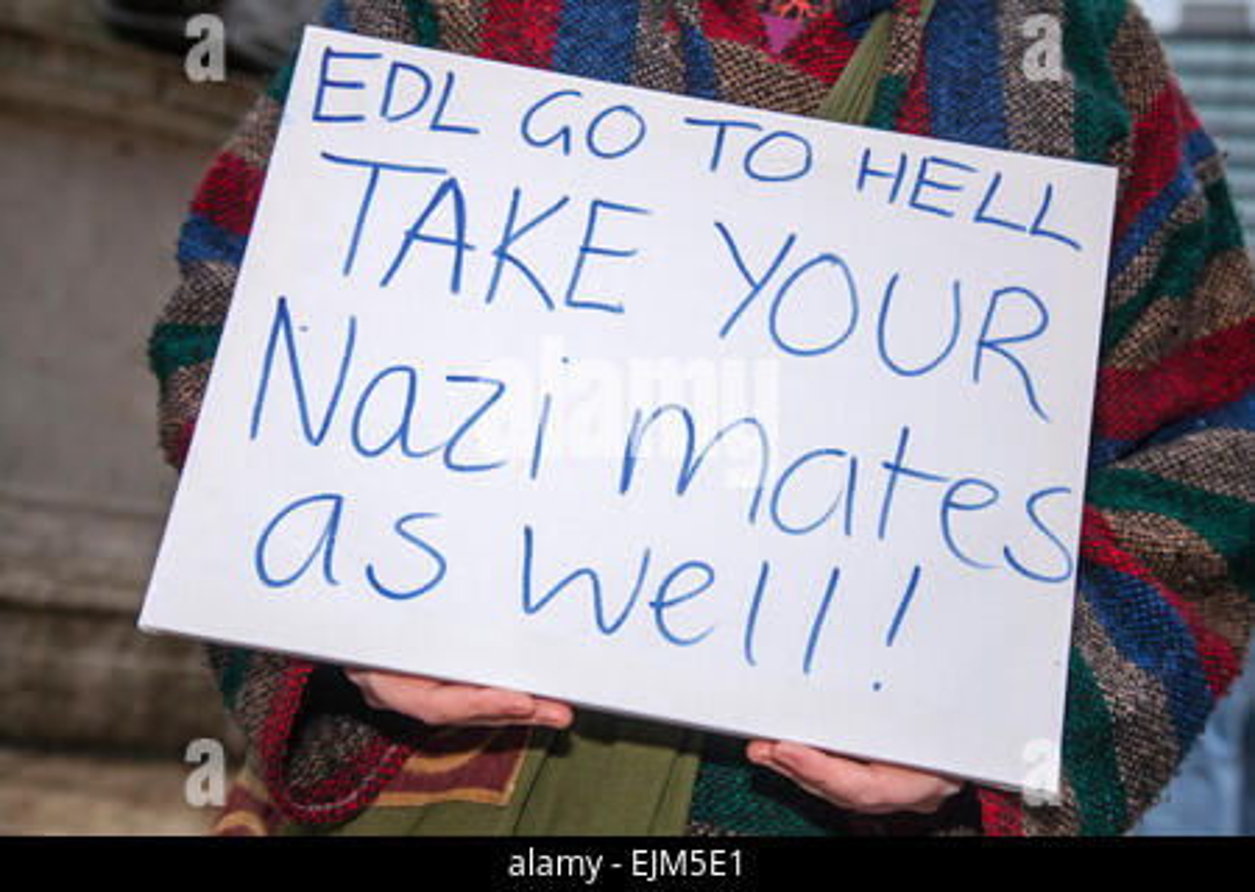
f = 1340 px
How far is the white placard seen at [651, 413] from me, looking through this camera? About 26 inches from the camera.
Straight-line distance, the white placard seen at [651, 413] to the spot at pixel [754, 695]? It comes to 6 inches.
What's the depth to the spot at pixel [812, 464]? About 26 inches from the camera.
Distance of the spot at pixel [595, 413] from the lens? That's 26 inches.
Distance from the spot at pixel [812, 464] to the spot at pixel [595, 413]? Estimated: 4 inches.
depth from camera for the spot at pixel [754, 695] Roughly 25 inches from the viewpoint.
